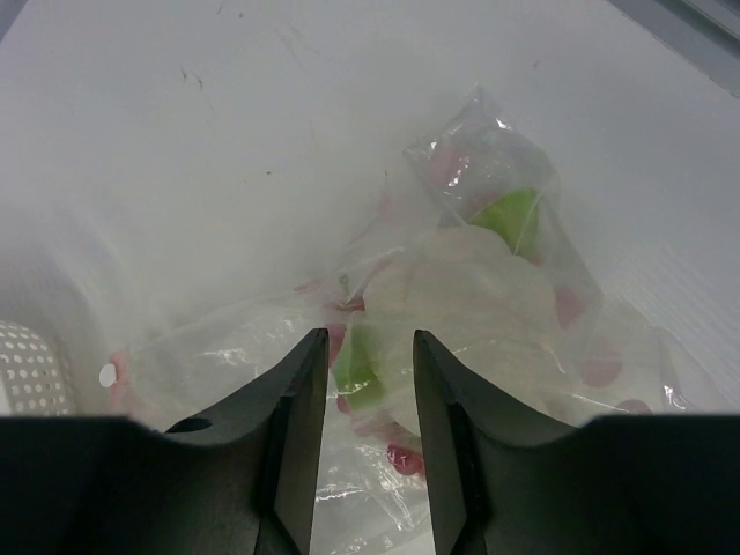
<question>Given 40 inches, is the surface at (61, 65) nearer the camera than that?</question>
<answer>Yep</answer>
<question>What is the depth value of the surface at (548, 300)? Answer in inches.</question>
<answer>Approx. 10 inches</answer>
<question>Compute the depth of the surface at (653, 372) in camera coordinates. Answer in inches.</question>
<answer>Approx. 10 inches</answer>
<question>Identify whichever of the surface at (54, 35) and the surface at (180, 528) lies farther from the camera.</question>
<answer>The surface at (54, 35)</answer>
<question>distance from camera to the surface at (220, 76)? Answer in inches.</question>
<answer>Approx. 14 inches</answer>
